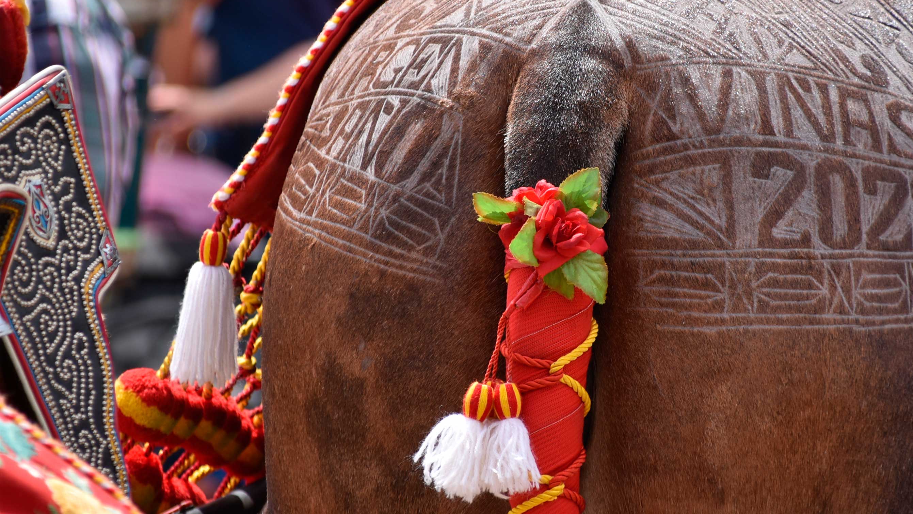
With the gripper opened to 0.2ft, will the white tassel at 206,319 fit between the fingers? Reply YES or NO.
YES.
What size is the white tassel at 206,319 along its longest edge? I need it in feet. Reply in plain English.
Estimated 0.4ft.
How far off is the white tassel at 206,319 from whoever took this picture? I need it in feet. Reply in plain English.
4.4ft.
